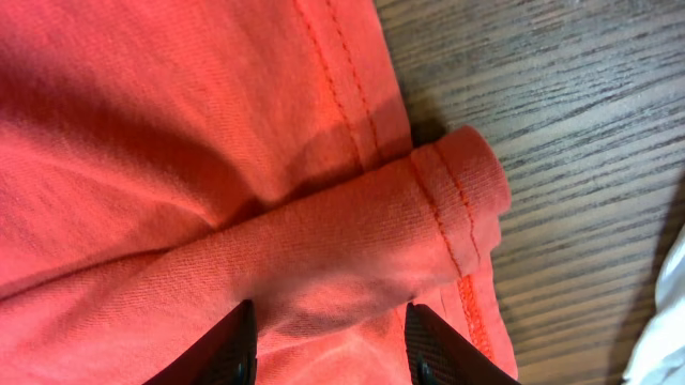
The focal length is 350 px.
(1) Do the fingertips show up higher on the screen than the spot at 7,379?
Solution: yes
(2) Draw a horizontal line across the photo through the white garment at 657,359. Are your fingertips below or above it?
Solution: above
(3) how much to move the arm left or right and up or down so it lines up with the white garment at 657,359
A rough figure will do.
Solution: 124 millimeters right, 44 millimeters down
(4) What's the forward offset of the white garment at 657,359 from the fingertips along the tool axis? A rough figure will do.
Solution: 24 millimeters
